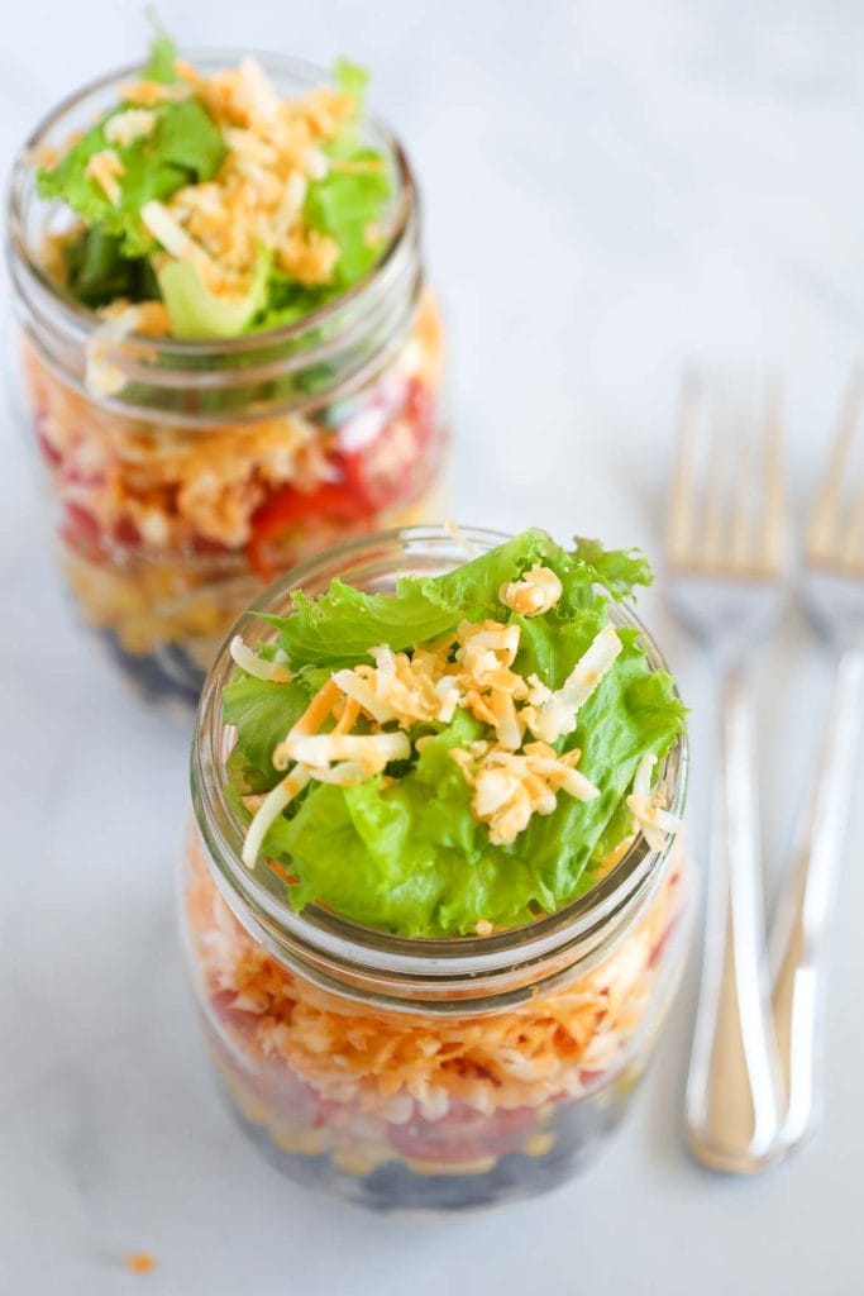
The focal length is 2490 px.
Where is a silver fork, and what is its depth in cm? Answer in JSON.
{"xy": [733, 622], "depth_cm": 52.1}
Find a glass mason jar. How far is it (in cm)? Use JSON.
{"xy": [420, 1010], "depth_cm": 38.0}
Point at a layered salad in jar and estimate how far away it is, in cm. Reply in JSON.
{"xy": [439, 852], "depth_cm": 36.6}
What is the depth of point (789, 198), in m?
0.602
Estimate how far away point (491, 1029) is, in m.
0.390
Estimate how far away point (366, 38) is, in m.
0.625
